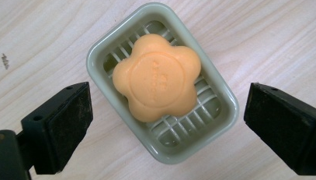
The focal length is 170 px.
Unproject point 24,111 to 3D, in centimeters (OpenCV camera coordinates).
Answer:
(-14.2, 2.2, 17.7)

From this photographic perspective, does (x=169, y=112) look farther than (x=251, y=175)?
No

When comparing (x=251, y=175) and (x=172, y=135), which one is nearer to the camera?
(x=172, y=135)

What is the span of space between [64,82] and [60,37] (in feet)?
0.148

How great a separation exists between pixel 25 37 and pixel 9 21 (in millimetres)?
21

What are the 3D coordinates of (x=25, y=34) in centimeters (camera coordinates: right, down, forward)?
(-13.4, -5.6, 16.8)

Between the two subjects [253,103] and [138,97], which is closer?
[253,103]

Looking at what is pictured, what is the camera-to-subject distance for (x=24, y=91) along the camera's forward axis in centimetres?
17.4

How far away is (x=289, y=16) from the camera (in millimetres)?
157

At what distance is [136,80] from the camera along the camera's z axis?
11.5 cm

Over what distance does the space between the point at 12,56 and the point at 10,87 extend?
0.032 m

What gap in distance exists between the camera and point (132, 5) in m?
0.161

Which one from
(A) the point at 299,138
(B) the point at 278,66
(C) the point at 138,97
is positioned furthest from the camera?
(B) the point at 278,66

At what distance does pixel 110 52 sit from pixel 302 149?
0.136 metres

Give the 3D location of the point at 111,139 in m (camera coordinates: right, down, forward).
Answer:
(-0.049, 0.052, 0.177)

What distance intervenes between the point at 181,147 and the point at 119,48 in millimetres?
101

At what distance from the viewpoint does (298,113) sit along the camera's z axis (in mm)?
65

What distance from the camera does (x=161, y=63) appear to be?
112 millimetres

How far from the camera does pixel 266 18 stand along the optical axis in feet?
0.517

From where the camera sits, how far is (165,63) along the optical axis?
112 mm

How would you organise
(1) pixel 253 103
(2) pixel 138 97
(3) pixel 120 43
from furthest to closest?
(3) pixel 120 43, (2) pixel 138 97, (1) pixel 253 103

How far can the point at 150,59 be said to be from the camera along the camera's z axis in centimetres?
11.3

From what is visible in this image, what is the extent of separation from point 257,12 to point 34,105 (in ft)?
0.791
